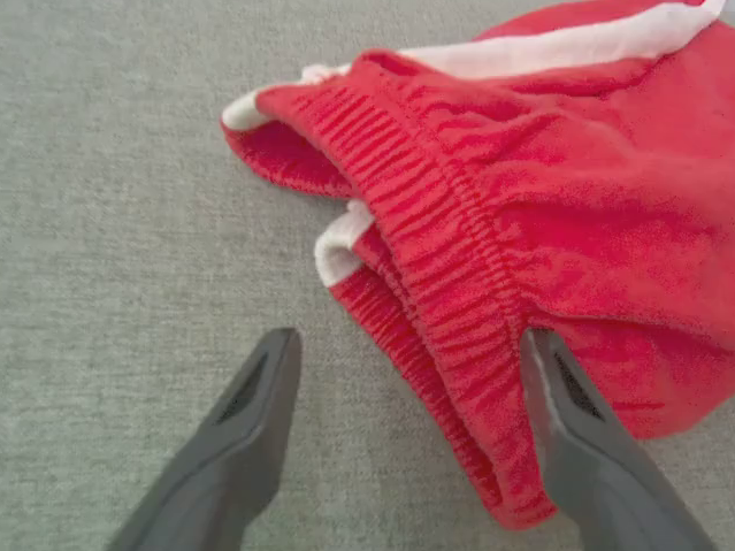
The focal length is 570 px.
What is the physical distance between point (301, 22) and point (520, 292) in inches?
6.11

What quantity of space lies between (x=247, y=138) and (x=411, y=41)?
97mm

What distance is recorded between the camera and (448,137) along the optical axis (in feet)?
0.367

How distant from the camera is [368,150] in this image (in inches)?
4.34

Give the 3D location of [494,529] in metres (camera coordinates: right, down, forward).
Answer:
(0.026, 0.052, 0.114)

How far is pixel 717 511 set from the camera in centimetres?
12.4

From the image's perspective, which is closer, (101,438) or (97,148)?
(101,438)

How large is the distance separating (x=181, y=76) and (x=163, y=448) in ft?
0.381

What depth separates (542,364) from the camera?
0.284 ft

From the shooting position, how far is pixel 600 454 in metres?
0.070

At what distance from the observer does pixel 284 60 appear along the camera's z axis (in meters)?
0.194

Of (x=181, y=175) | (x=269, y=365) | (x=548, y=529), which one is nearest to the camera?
(x=269, y=365)

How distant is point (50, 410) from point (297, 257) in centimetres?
6.0

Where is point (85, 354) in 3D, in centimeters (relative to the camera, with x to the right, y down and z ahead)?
(-5.7, 1.6, 12.2)

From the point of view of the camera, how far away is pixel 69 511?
10.7 centimetres

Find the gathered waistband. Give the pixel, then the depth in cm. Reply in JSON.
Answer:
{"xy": [435, 211], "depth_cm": 10.5}

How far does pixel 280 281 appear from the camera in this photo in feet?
0.452
